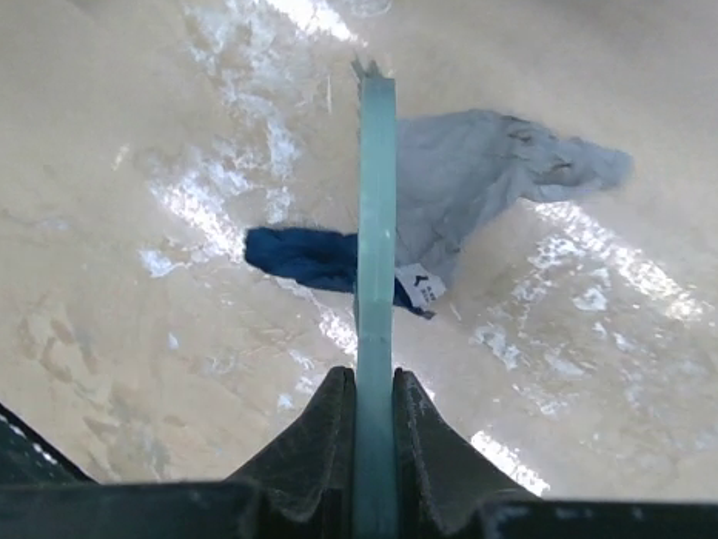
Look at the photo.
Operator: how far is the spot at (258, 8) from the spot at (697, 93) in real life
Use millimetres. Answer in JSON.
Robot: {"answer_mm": 234}
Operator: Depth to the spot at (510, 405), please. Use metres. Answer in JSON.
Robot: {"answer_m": 0.327}
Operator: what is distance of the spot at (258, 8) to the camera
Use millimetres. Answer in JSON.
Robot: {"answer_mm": 341}
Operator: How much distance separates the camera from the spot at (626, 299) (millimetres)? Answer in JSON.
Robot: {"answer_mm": 312}
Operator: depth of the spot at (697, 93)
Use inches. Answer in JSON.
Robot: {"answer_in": 11.8}
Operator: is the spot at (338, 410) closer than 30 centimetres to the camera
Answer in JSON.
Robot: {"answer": true}
